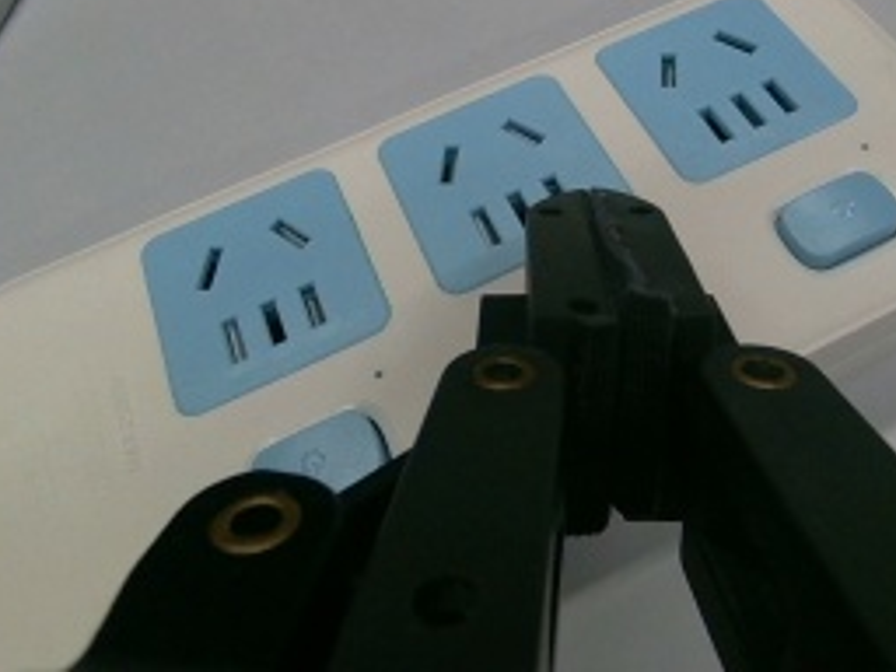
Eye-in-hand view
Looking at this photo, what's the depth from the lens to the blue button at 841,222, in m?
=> Approx. 0.113 meters
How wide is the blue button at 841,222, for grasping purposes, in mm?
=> Approx. 11 millimeters
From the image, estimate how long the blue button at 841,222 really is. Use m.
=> Approx. 0.018 meters
